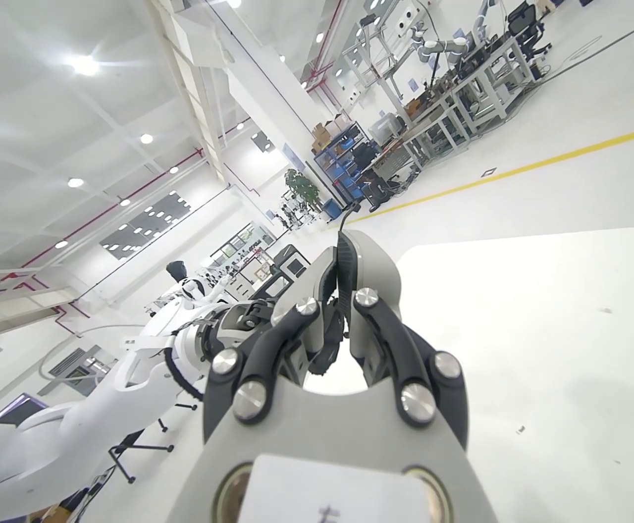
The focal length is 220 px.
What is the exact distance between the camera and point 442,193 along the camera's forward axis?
2.758 meters

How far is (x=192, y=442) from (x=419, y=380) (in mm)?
3196

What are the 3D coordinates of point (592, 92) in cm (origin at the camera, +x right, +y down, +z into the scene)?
(248.7, -147.2, 212.0)

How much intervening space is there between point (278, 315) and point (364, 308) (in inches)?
1.36

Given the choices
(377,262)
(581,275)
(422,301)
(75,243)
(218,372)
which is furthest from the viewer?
(75,243)

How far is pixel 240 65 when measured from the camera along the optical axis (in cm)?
444.3

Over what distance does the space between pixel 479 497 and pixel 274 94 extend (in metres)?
5.865

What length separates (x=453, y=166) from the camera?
10.331 feet

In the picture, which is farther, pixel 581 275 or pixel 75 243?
pixel 75 243

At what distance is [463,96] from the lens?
3417 mm

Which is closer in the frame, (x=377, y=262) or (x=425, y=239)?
(x=377, y=262)

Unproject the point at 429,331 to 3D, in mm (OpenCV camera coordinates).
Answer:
(208, 192, 488)

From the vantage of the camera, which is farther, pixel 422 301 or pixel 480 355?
pixel 422 301

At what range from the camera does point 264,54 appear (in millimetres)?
4598

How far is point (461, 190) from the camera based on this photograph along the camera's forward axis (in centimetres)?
248.0

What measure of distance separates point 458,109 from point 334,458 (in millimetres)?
4323

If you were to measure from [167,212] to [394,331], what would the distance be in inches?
311.15

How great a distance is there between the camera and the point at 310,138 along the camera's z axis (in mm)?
5051

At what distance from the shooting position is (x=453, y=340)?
0.435 metres

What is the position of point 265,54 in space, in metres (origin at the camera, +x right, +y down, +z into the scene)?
(-1.480, -3.967, 4.606)

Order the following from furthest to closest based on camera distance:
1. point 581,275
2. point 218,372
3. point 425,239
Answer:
point 425,239 > point 581,275 > point 218,372

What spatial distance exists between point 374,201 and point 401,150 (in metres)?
1.083

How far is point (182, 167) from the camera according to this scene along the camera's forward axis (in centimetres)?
656.2
